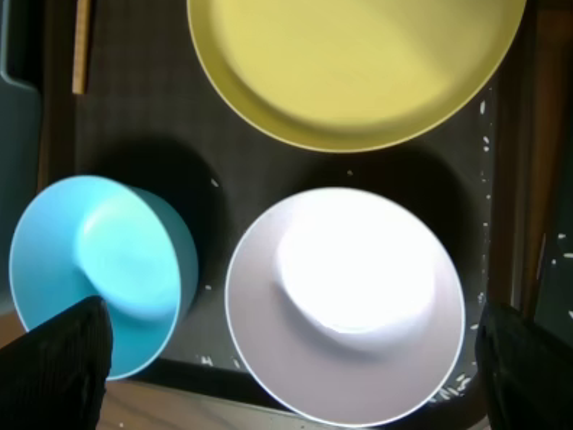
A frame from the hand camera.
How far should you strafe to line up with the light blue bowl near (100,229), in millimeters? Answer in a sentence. The horizontal offset in the image from the tool tip to the light blue bowl near (100,229) is 129 mm to the left.
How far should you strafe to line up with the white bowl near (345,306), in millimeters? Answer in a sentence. The horizontal offset in the image from the tool tip to the white bowl near (345,306) is 32 mm to the right.
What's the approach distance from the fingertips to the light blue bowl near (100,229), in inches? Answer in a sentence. The along-axis distance from the fingertips to the light blue bowl near (100,229) works out to 8 in.
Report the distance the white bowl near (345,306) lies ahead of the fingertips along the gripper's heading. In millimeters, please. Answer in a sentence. Looking down the gripper's axis, the fingertips are behind the white bowl near (345,306) by 143 mm.
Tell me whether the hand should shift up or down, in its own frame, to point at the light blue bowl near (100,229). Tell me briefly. It's down.
